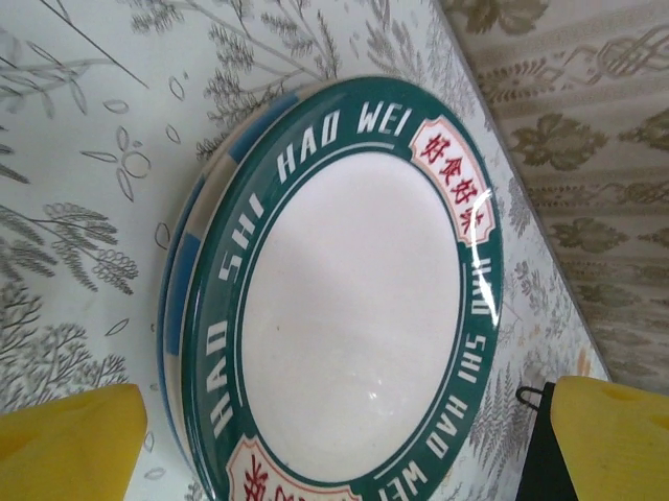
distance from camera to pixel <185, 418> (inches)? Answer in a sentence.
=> Pixel <185, 418> has a depth from the camera of 4.3 inches.
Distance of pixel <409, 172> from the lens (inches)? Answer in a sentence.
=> Measured from the camera, pixel <409, 172> is 7.7 inches away.
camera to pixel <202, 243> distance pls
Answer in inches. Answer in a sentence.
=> The camera depth at pixel <202, 243> is 4.3 inches.
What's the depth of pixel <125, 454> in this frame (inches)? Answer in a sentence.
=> From where the picture was taken, pixel <125, 454> is about 3.5 inches away.
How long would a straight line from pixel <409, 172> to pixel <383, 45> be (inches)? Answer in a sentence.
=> The direct distance between pixel <409, 172> and pixel <383, 45> works out to 2.8 inches.
